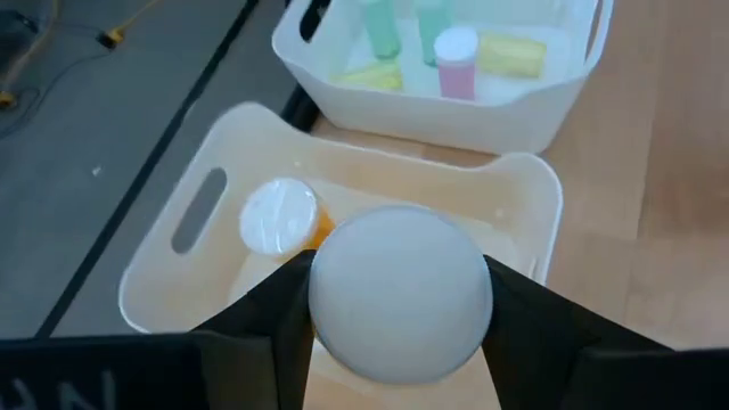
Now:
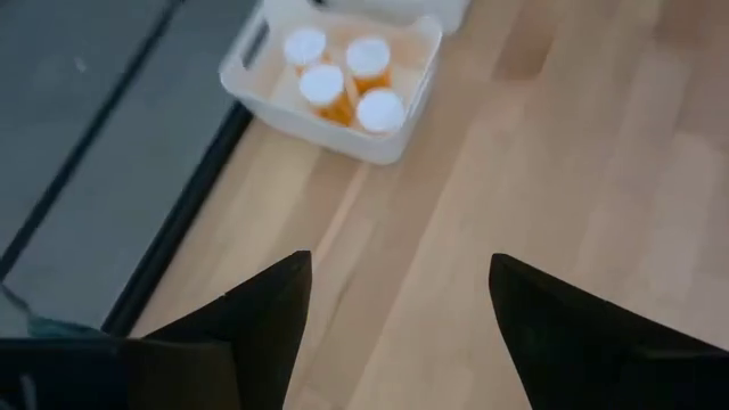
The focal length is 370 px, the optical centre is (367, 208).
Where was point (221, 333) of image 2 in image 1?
on the gripper
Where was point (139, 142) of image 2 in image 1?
hidden
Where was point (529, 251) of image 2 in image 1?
out of view
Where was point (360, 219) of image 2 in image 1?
out of view
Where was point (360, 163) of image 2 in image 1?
out of view
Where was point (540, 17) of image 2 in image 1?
[707, 108]
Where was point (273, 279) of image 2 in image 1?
on the gripper
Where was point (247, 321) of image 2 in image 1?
on the gripper
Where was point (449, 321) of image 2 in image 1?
out of view
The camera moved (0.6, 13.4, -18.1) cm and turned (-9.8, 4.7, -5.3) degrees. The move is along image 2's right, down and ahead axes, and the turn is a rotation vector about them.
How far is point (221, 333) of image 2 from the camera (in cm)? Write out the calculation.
In image 1: it moves with the camera, so can't triangulate
Depth ≈ 6.1 cm
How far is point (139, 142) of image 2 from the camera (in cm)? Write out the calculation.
In image 1: hidden, so can't triangulate
Depth ≈ 119.4 cm
